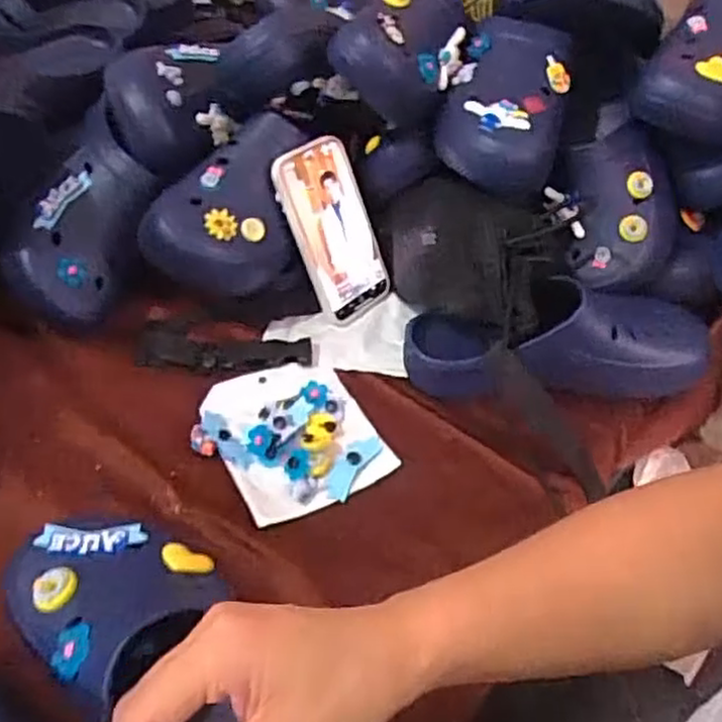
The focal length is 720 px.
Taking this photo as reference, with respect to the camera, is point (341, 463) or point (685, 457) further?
point (685, 457)

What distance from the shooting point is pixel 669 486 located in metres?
0.411

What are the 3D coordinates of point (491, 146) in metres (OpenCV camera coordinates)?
(0.113, -0.185, 0.608)

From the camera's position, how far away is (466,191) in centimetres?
63.3

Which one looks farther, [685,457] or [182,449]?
[685,457]

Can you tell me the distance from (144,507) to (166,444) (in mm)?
63

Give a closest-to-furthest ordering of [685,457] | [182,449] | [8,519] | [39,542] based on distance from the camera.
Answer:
[39,542] < [8,519] < [182,449] < [685,457]

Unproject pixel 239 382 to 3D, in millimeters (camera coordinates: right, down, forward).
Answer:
(-104, 17, 631)

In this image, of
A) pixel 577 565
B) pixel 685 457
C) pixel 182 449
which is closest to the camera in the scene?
pixel 577 565

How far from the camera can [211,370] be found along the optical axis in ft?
2.105

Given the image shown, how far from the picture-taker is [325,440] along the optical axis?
22.64 inches

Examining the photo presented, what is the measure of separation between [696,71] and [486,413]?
346 millimetres

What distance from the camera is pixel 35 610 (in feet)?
1.423

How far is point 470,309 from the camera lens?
2.011ft

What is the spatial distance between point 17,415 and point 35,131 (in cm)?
24.4

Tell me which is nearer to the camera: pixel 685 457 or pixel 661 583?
pixel 661 583

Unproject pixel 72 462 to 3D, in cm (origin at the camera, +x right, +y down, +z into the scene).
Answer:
(-22.3, 7.7, 57.4)

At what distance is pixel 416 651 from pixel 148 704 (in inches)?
4.42

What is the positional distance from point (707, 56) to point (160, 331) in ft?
1.804

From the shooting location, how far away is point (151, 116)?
0.632m

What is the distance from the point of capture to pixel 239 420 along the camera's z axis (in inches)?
23.82

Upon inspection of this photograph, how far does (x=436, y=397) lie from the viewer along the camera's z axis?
2.046 feet

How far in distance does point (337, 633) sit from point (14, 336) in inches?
17.91
